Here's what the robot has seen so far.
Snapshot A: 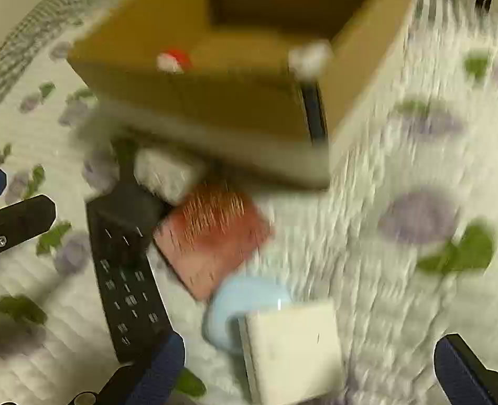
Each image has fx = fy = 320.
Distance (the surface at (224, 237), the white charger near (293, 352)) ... 9.1 centimetres
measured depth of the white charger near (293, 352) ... 14.2 centimetres
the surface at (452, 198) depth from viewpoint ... 15.9 centimetres
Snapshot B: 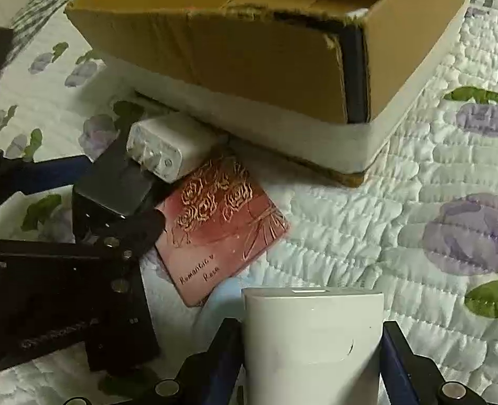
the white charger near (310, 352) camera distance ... 9.2 centimetres
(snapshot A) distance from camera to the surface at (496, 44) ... 22.8 centimetres
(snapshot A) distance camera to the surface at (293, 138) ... 16.0 centimetres
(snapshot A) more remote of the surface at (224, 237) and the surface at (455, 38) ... the surface at (455, 38)
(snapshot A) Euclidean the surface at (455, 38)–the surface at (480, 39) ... 2.9 centimetres
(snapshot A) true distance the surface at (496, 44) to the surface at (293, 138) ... 26.7 centimetres
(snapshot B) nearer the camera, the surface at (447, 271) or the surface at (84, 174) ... the surface at (447, 271)
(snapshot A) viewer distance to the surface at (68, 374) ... 16.7 centimetres
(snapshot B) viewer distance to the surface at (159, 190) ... 18.4 centimetres
